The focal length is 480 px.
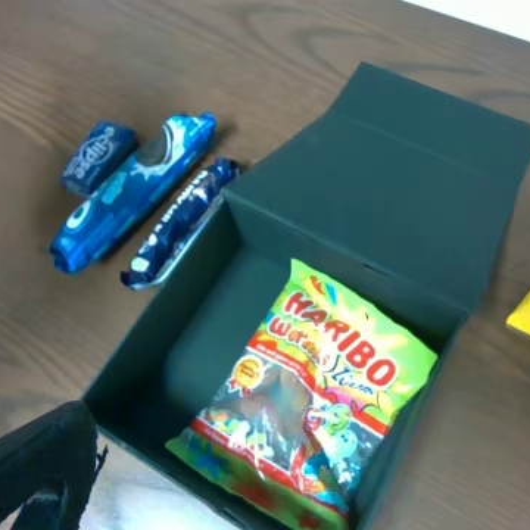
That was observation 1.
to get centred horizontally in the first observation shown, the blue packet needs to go right.
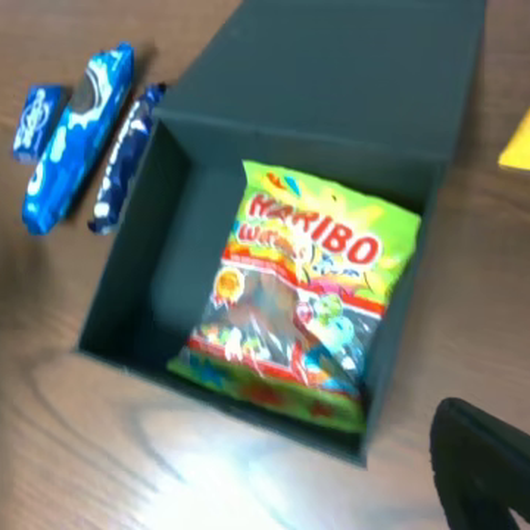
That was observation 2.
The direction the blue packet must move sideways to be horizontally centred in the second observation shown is right.
